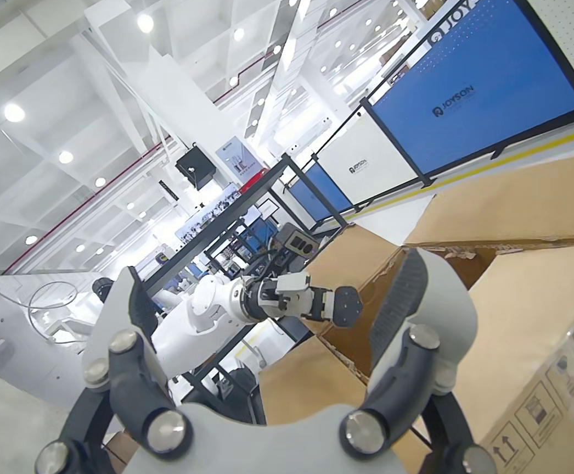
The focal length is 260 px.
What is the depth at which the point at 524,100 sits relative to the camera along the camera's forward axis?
5.993 feet

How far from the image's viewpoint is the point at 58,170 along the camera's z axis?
3869 mm

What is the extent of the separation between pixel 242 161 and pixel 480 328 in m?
3.524

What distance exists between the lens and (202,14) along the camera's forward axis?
3558 millimetres

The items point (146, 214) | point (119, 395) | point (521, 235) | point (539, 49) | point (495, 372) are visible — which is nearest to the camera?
point (119, 395)

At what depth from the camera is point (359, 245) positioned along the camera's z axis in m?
0.567

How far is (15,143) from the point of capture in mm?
3046

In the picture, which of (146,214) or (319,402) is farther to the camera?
(146,214)

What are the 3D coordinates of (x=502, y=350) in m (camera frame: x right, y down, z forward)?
(0.179, 0.095, 0.216)

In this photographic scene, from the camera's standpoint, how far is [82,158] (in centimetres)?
407.8

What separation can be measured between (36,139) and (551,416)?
4.920m

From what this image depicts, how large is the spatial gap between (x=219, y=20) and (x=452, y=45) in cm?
347.6

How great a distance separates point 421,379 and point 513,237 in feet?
1.066

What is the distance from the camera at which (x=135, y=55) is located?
113.96 inches

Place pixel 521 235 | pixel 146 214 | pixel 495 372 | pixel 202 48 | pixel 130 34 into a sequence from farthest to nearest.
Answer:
pixel 146 214 > pixel 202 48 > pixel 130 34 > pixel 521 235 > pixel 495 372

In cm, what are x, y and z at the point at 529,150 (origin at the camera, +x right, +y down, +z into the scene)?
(178.8, -63.0, 189.3)

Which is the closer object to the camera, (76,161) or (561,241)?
(561,241)

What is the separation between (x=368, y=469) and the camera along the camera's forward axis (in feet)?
0.176

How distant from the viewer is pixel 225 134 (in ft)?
11.346

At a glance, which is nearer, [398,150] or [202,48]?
[398,150]

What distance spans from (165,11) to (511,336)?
4.474 meters

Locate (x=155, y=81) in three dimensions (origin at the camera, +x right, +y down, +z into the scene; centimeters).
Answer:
(-167.2, -194.8, 320.8)

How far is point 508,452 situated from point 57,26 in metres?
3.855
